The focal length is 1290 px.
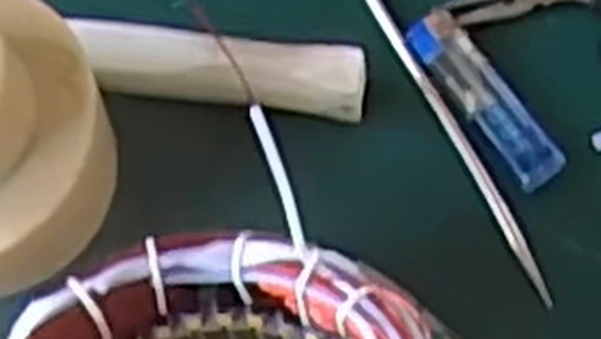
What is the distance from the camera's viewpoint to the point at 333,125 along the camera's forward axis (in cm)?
54.9

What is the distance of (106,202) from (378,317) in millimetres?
191

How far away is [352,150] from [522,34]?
9.0 centimetres

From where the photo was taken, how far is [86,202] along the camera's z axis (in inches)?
19.37

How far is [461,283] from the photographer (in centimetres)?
52.7

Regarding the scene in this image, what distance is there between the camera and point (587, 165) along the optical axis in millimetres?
536

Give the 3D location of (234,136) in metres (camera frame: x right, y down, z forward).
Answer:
(-0.027, -0.014, 0.537)

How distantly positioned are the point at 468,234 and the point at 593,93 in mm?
82

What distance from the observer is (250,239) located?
1.189 ft

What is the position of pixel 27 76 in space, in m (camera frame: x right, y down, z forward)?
(-0.096, -0.033, 0.469)

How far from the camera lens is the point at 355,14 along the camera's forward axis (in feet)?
1.832

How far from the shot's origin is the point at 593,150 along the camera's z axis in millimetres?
538

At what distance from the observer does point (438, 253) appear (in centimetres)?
53.2

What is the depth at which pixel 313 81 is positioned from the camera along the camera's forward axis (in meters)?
0.527

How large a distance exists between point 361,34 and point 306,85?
0.044 meters

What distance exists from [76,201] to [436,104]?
0.514 feet

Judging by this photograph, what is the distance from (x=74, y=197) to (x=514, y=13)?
0.206 meters

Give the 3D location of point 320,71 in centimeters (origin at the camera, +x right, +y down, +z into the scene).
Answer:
(0.8, -4.0, 52.8)
